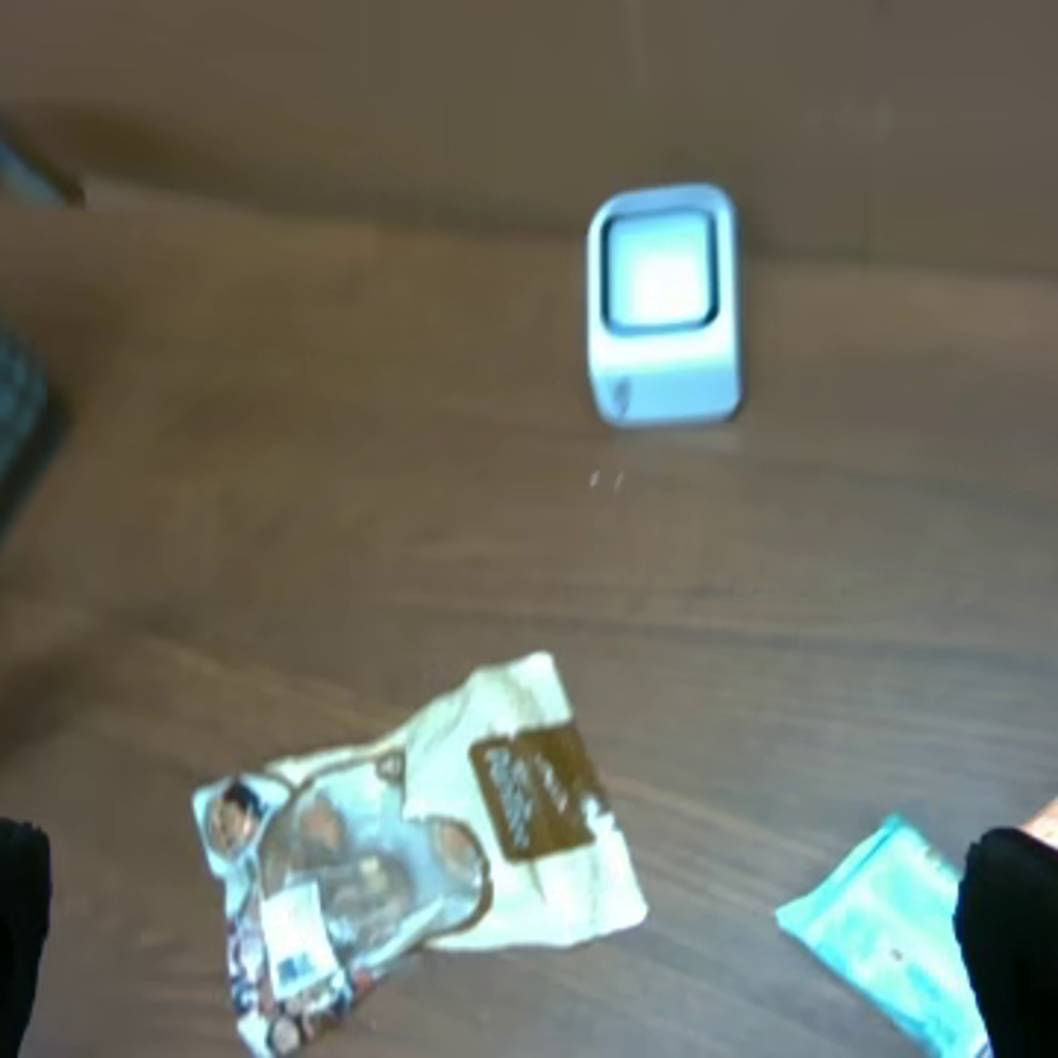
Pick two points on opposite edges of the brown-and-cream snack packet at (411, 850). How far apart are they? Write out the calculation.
Physical size ≈ 21.4 cm
Opposite edges: (229, 918), (599, 782)
Size in pixels = √((599 - 229)² + (918 - 782)²) = 394 px
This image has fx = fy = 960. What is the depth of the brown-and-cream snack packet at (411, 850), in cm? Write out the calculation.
Depth = focal length · physical size / size in pixels = 960 · 21.4 / 394 = 52.1 cm
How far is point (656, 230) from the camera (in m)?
0.584
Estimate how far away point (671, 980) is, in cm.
47.0
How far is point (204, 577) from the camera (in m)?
0.667
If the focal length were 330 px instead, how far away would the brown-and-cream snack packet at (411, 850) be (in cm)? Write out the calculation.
Depth = focal length · physical size / size in pixels = 330 · 21.4 / 394 = 17.9 cm
